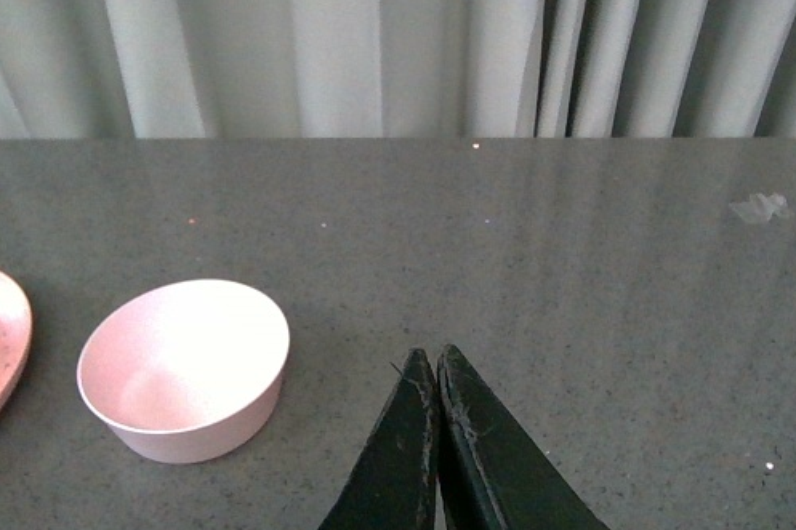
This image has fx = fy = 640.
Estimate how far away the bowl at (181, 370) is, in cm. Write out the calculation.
True size ≈ 11.7 cm
Edges: (118, 437), (262, 293)
Size in the image = √((262 - 118)² + (437 - 293)²) = 204 px
Depth = focal length × true size / size in the image = 640 × 11.7 / 204 = 36.7 cm
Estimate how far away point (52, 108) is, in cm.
68.4
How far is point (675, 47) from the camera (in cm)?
61.4
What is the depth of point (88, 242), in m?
0.530
